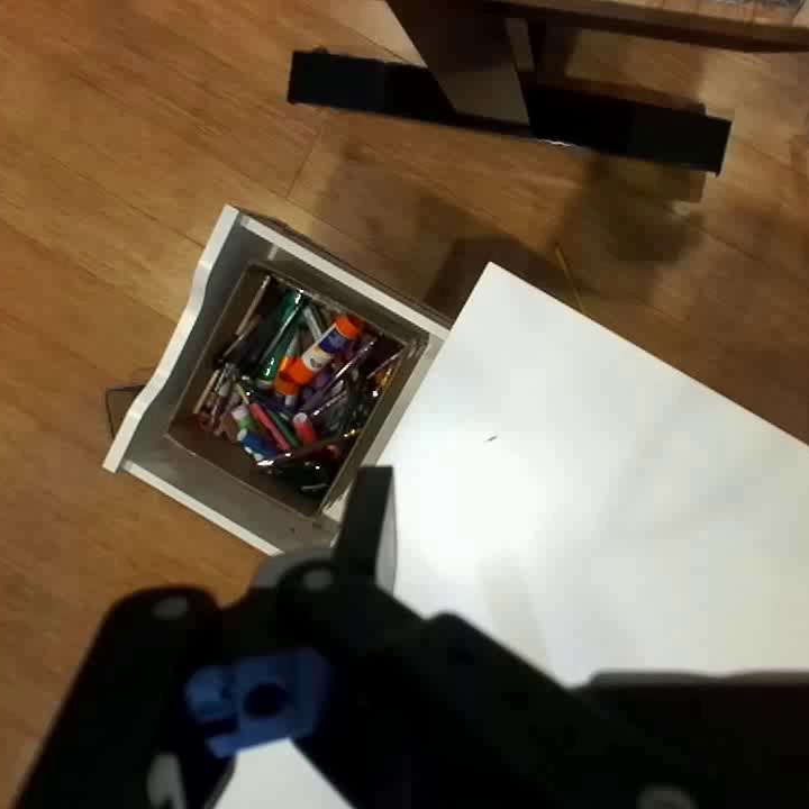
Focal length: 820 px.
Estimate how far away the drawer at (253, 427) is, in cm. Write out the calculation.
Real size ≈ 32.3 cm
Endpoints: (207, 518), (340, 263)
Apparent size = sqrt((340 - 207)^2 + (518 - 263)^2) = 288 px
Distance = focal length * real size / apparent size = 820 * 32.3 / 288 = 92.0 cm
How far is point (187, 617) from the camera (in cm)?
10.7
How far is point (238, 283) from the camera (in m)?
0.93
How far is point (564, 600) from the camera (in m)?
0.59
